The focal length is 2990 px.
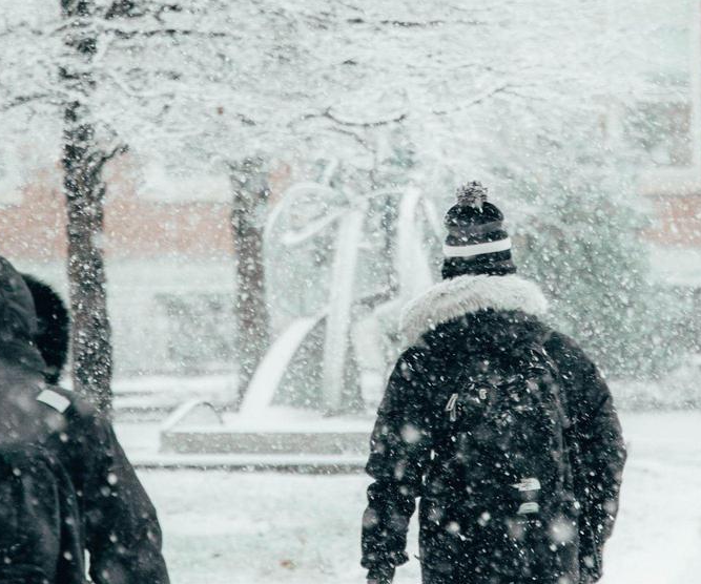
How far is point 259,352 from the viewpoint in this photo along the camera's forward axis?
106ft

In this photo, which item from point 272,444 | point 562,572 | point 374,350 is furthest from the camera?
point 374,350

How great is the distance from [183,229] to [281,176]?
8.03ft

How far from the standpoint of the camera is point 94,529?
18.4 ft

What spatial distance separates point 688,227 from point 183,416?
18.3 meters

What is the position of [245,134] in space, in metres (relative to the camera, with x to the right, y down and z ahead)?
(-0.64, -0.96, 18.33)

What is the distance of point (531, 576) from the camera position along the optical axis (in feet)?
23.5

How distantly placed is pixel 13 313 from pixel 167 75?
495 inches

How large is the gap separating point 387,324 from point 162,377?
1441 centimetres

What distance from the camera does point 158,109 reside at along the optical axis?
17310 millimetres

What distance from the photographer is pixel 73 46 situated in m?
17.6

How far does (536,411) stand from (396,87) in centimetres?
1149

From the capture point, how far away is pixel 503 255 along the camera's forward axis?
757cm

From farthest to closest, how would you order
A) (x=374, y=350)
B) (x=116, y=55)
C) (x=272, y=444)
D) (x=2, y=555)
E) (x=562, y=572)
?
(x=374, y=350) > (x=272, y=444) > (x=116, y=55) > (x=562, y=572) > (x=2, y=555)

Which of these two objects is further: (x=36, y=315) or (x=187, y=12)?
(x=187, y=12)

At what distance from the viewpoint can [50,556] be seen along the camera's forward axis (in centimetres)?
546

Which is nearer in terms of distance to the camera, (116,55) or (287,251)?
(116,55)

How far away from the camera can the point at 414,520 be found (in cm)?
2158

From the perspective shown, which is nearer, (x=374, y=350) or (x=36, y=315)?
(x=36, y=315)

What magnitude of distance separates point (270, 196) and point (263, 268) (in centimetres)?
668

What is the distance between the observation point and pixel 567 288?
35.7 metres

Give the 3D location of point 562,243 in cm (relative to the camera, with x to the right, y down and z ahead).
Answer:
(256, -59, 3600)

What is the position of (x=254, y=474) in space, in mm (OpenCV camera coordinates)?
(-718, 1368, 22383)
